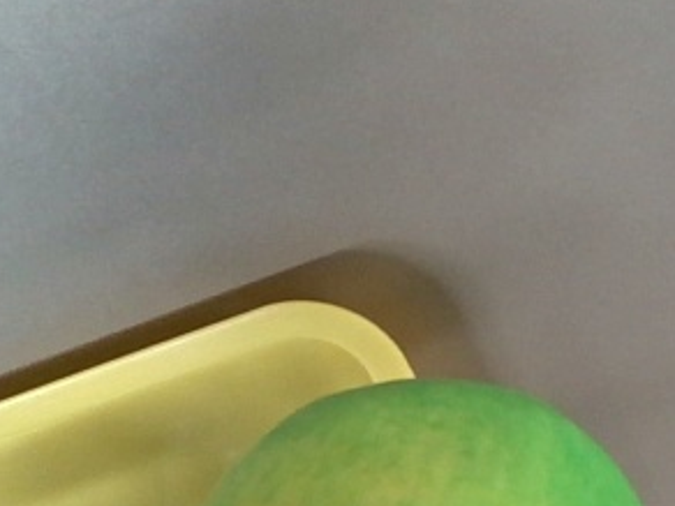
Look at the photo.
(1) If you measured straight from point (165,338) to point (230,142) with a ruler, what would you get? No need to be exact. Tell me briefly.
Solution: The 3D distance between point (165,338) and point (230,142) comes to 87 mm.
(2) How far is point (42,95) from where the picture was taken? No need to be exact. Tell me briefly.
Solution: Along the camera's viewing axis, point (42,95) is 319 mm out.
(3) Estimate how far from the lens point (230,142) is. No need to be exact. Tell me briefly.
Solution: Point (230,142) is at a depth of 314 mm.
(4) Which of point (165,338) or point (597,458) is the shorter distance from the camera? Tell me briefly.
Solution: Between point (597,458) and point (165,338), the nearer to the camera turns out to be point (597,458).
